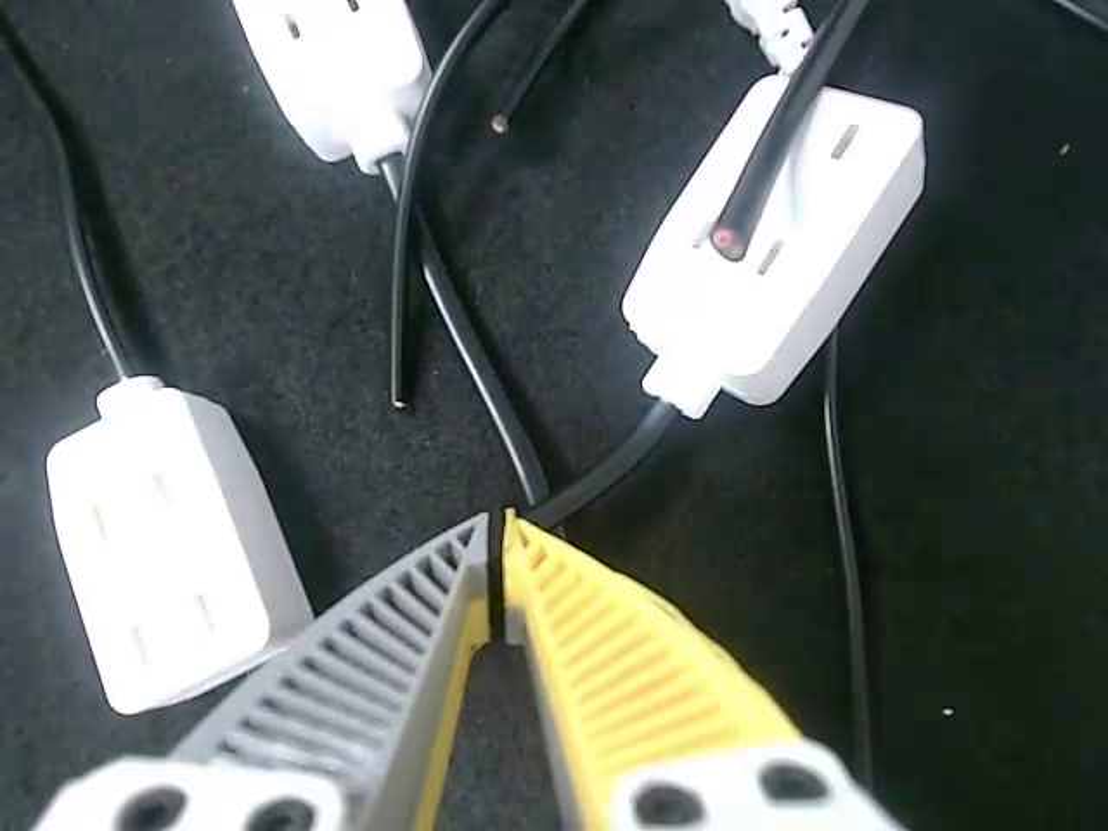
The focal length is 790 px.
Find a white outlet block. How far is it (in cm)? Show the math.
Pixel: (736, 328)
Edges: (668, 399), (863, 96)
Apparent size = sqrt((863 - 668)^2 + (399 - 96)^2) = 360 px
Physical size: about 5.6 cm
Distance from the camera = focal length * physical size / apparent size = 790 * 5.6 / 360 = 12.3 cm
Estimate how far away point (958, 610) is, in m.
0.133
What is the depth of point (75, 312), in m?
0.156
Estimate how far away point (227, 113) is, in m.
0.160
